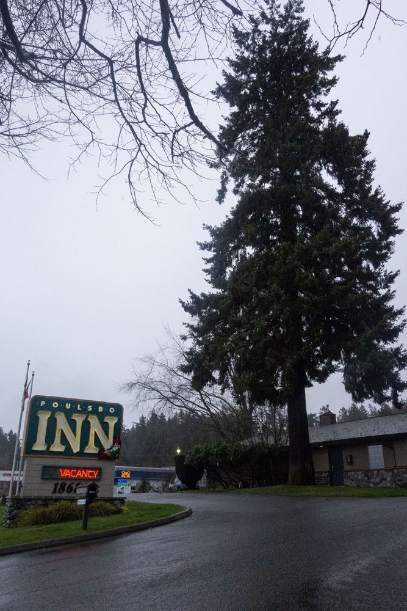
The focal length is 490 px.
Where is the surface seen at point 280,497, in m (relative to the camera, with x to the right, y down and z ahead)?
(2.91, 7.23, 18.36)

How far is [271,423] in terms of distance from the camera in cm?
4043

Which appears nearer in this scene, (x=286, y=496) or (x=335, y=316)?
(x=286, y=496)

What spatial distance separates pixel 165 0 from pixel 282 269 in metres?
17.0

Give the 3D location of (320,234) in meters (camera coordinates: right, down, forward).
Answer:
(5.22, -3.19, 21.82)

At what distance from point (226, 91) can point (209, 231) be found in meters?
21.5

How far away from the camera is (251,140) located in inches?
353

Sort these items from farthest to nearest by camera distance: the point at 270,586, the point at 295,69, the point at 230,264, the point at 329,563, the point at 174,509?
the point at 230,264 → the point at 174,509 → the point at 295,69 → the point at 329,563 → the point at 270,586

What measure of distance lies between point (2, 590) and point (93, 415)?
36.3ft

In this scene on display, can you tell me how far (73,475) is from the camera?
16007mm

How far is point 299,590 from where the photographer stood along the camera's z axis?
4.78 m

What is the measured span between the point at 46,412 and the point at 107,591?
1159 cm

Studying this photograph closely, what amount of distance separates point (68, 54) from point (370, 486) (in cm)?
2797

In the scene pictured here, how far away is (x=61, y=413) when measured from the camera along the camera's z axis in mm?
16354

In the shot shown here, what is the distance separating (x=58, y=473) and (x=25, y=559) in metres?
7.43

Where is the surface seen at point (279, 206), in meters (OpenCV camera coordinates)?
(3.84, -5.01, 24.73)

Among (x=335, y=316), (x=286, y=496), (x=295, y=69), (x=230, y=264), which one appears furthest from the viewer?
(x=230, y=264)

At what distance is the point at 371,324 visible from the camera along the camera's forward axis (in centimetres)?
2225

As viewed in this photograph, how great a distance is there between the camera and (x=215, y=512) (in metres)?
13.8

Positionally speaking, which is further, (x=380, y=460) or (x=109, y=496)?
(x=380, y=460)

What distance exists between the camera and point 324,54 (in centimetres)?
481

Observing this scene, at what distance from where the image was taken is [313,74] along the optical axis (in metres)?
6.83
